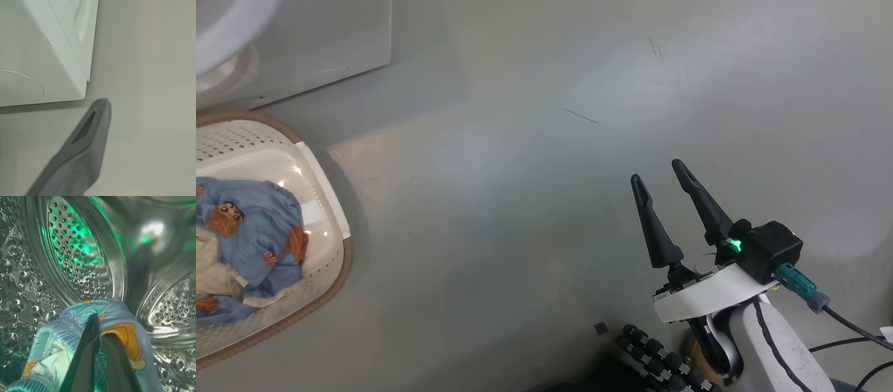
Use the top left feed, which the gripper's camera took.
Estimate the distance that separates the surface at (107, 188) and the surface at (82, 62). Use a full sentence.
Answer: The actual distance between the surface at (107, 188) and the surface at (82, 62) is close to 21.2 centimeters.
At what distance from the camera does the surface at (106, 17) appear? Use a full sentence.
Answer: In this image, the depth of the surface at (106, 17) is roughly 62.1 centimeters.
Along the viewing direction, how far away is the surface at (82, 62)? Use a full sentence.
Answer: Along the camera's viewing axis, the surface at (82, 62) is 48.2 centimeters out.
At what distance from the camera does the surface at (107, 188) appear? Use a full sentence.
Answer: The z-distance from the camera to the surface at (107, 188) is 41.6 centimeters.
Calculate the distance from the surface at (43, 121) to the surface at (165, 15). Use a full sentence.
Answer: The distance separating the surface at (43, 121) and the surface at (165, 15) is roughly 33.9 centimeters.
